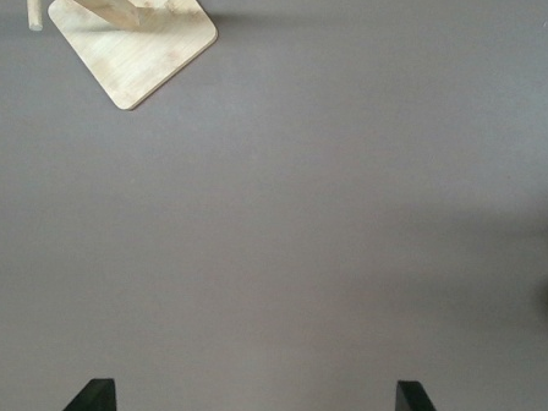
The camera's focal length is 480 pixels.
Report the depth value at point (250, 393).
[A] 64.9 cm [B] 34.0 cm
[A]

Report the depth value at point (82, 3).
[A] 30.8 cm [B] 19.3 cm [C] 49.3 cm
[C]

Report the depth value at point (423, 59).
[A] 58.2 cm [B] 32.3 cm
[A]

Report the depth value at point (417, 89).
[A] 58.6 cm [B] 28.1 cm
[A]

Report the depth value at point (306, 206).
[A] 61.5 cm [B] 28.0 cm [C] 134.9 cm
[A]

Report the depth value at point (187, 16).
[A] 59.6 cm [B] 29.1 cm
[A]

